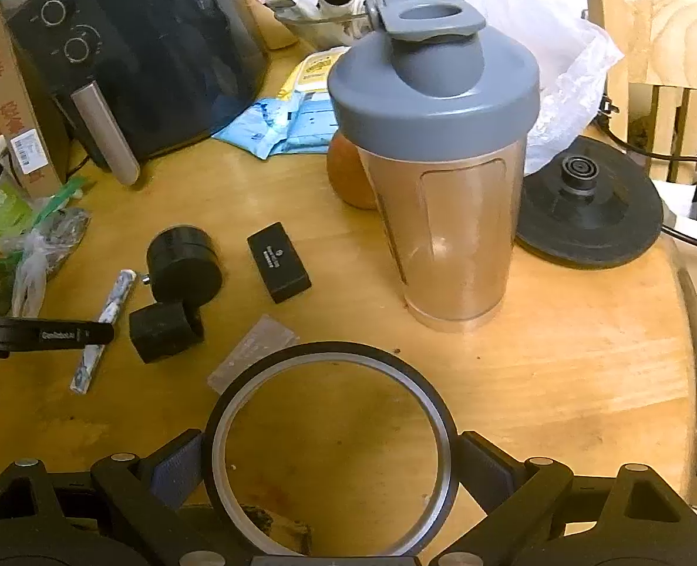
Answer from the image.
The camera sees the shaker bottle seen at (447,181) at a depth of 174 millimetres.
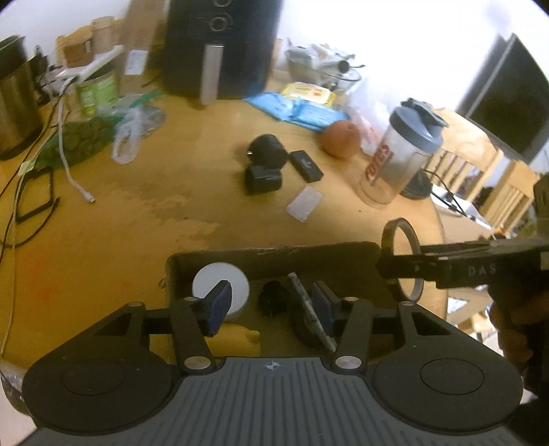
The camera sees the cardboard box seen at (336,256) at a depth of 294 millimetres.
